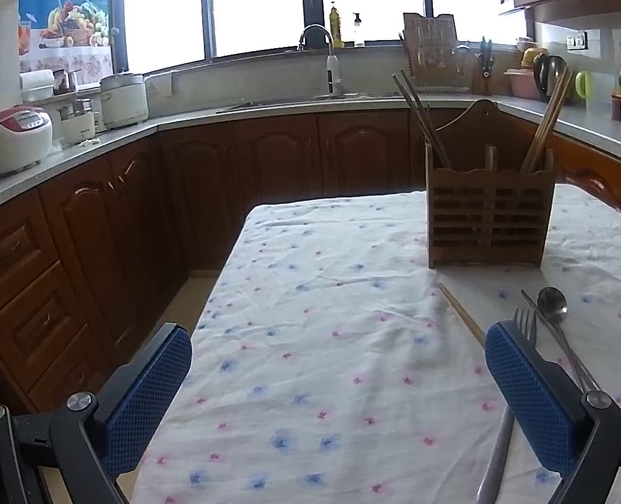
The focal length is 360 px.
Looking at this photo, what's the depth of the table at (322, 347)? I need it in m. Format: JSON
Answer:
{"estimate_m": 0.304}
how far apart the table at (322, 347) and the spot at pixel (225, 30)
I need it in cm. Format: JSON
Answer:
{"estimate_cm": 212.3}
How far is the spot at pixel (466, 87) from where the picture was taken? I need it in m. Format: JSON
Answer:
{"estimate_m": 1.498}
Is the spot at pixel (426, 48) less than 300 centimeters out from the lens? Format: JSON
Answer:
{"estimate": true}
